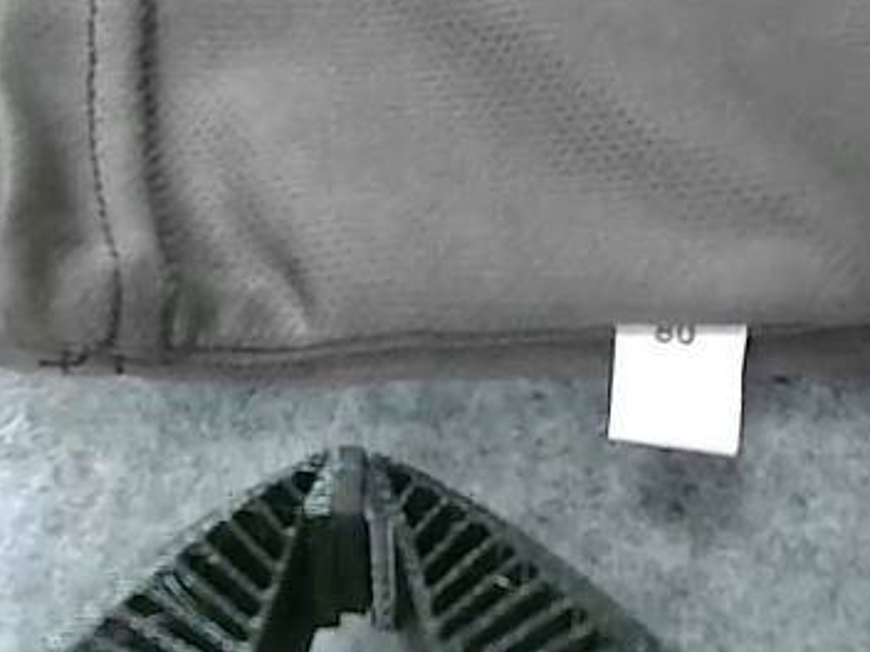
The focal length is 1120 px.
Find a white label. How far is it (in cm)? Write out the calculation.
Location: (675, 386)
Opposite edges: (611, 384), (742, 392)
Size in the image = sqrt((742 - 611)^2 + (392 - 384)^2) = 131 px
True size ≈ 1.4 cm
Depth = focal length * true size / size in the image = 1120 * 1.4 / 131 = 12.0 cm
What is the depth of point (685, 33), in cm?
14.0
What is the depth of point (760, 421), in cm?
13.8
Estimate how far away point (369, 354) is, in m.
0.131
